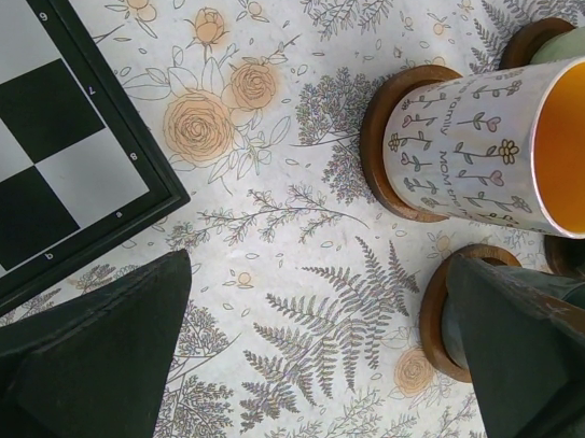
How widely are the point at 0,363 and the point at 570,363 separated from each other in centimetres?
8.9

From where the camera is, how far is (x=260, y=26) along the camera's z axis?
0.270m

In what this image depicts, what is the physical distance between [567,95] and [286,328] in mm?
213

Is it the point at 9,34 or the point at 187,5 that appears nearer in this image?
the point at 9,34

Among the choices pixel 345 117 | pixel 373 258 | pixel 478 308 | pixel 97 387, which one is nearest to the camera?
pixel 97 387

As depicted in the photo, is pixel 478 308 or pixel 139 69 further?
pixel 139 69

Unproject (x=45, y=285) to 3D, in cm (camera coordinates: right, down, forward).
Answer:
(-11.5, 3.1, 22.5)

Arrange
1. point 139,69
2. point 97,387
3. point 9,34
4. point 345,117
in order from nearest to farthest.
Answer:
point 97,387 → point 9,34 → point 139,69 → point 345,117

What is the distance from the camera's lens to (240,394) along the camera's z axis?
29.3 centimetres

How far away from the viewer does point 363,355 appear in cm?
32.7

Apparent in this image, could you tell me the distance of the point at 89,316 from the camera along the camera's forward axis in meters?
0.094

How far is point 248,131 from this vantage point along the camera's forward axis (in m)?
0.275

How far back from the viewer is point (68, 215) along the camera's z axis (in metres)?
0.224

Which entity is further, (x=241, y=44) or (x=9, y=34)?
(x=241, y=44)

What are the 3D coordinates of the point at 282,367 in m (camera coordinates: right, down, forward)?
(-0.006, 0.096, 0.303)

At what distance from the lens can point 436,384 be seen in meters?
0.360

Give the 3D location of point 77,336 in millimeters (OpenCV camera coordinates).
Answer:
(-38, 21, 86)

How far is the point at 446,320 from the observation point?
1.102 feet

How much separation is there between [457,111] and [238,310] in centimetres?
17.1

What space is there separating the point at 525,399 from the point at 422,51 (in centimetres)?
27.5

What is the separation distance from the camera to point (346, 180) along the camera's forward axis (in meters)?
0.305

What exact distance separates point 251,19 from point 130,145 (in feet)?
0.338

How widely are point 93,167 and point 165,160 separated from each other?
3.3 centimetres
